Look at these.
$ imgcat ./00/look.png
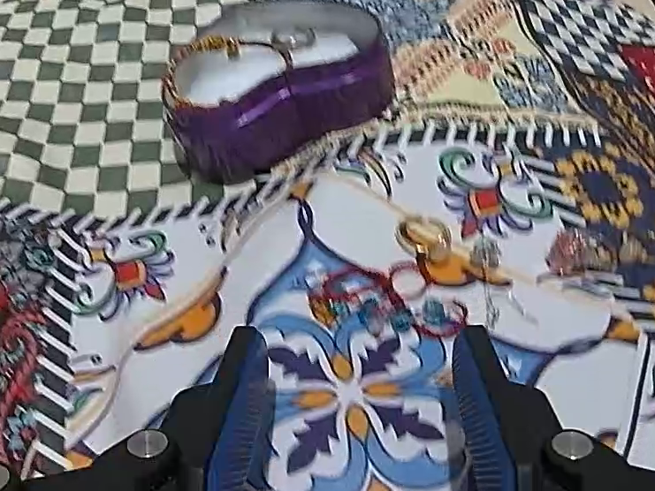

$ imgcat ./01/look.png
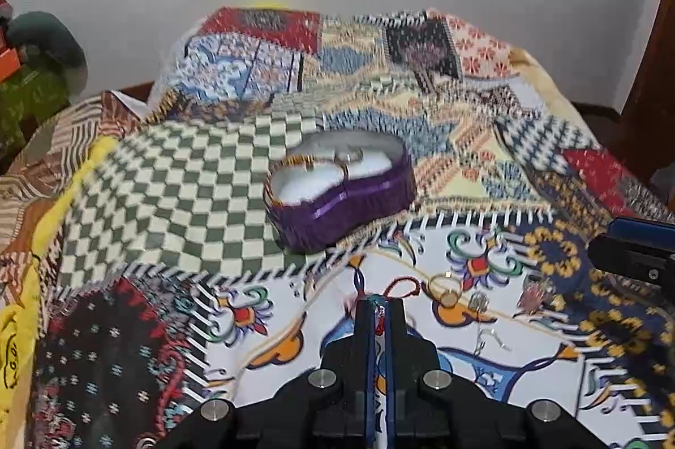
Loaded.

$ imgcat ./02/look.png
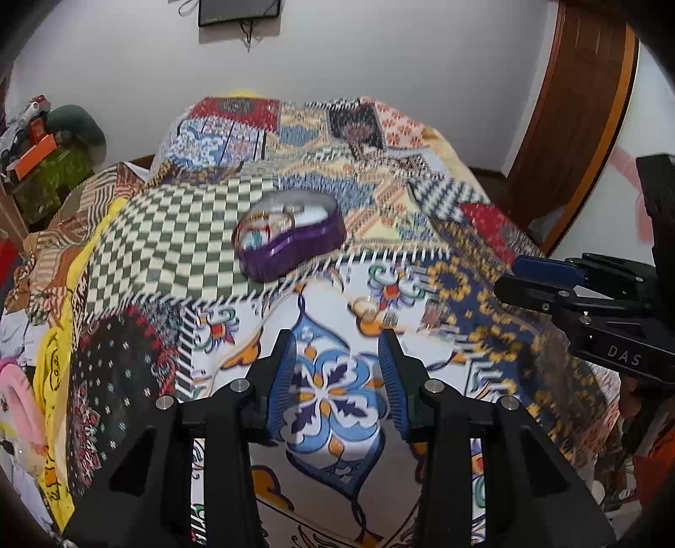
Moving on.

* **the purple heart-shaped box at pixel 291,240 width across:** 3.8 in.
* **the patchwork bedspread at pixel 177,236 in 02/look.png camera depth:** 9.5 in.
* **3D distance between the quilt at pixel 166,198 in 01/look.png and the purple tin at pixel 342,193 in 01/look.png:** 5.8 in.
